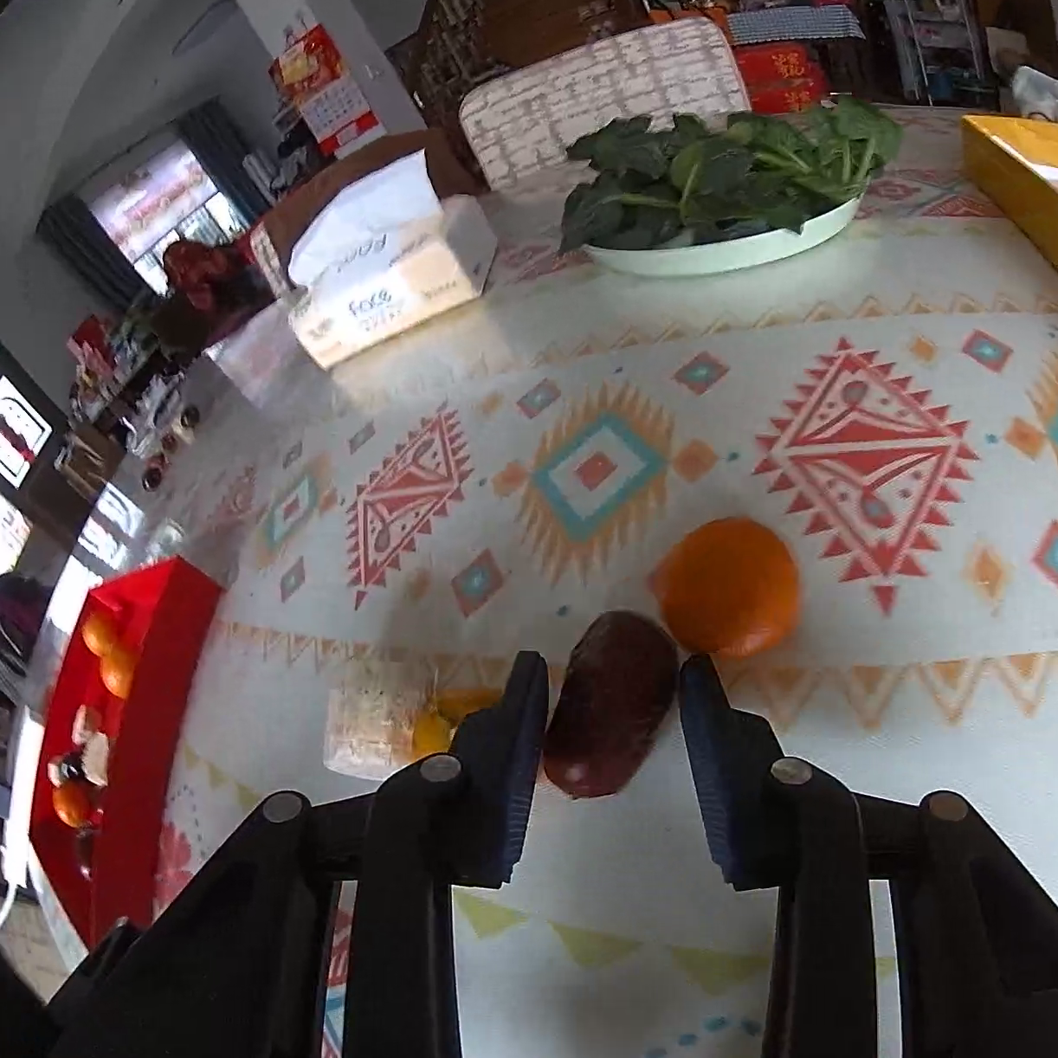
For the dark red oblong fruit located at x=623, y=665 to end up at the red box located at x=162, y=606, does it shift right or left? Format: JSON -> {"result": "left"}
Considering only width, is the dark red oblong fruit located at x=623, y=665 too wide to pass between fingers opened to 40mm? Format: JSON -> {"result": false}
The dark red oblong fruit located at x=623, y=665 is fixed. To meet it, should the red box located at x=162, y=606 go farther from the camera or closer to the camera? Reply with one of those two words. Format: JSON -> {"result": "closer"}
